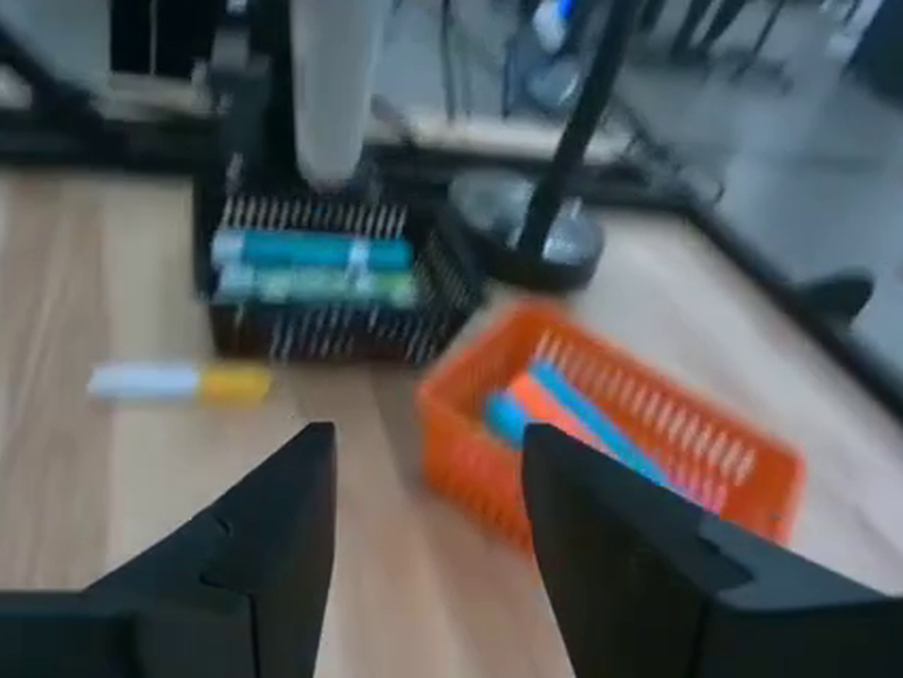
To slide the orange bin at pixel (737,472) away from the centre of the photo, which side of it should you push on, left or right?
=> left
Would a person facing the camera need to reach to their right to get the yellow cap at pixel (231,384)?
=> yes
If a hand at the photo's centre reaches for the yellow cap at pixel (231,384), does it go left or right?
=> left
